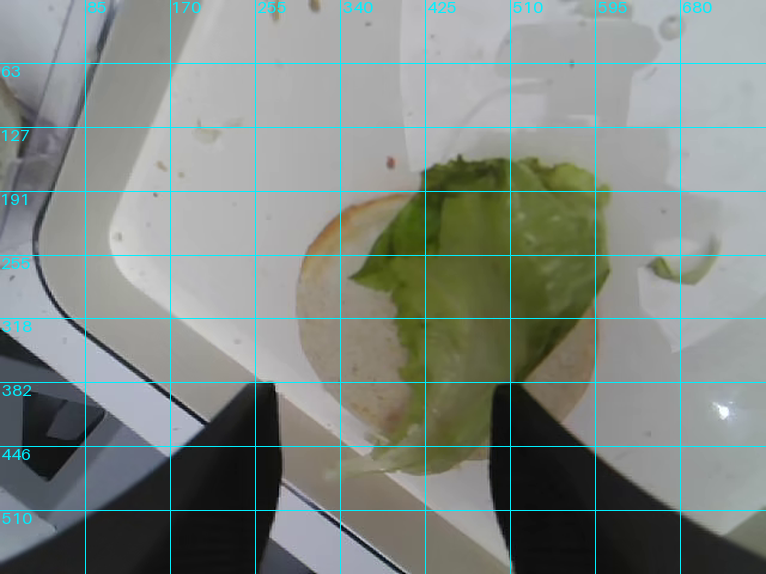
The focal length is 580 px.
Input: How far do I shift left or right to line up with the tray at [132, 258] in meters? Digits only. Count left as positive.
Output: 0.096
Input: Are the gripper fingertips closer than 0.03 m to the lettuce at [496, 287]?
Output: no
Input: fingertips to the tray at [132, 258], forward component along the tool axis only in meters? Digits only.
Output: 0.111
